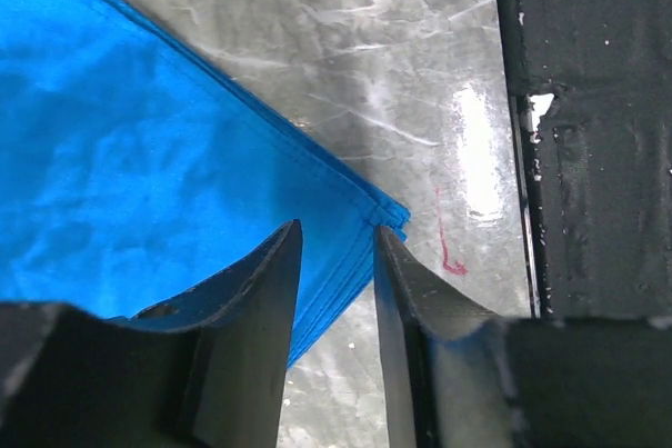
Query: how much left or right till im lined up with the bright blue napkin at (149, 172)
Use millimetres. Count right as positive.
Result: -79
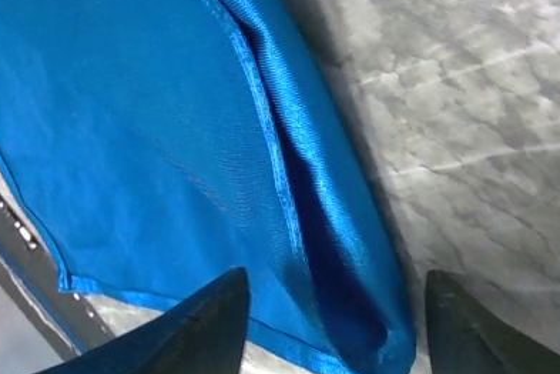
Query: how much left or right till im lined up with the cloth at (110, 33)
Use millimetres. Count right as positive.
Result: -69
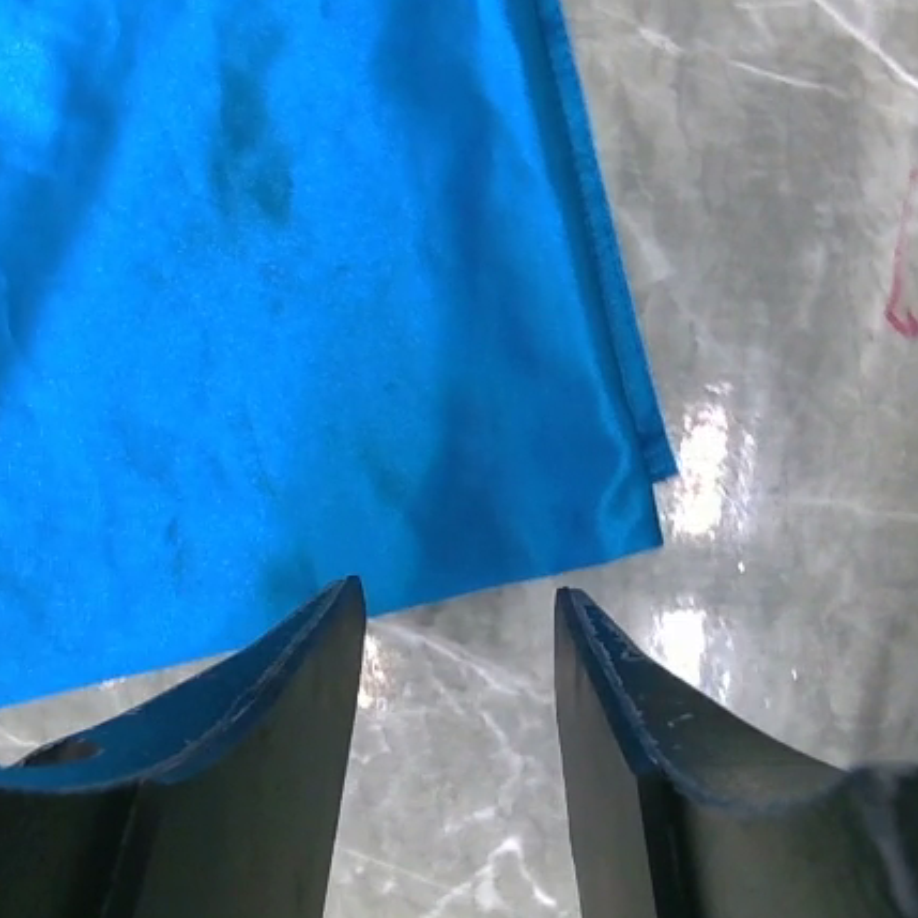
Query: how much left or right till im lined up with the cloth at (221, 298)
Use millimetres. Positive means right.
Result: -63
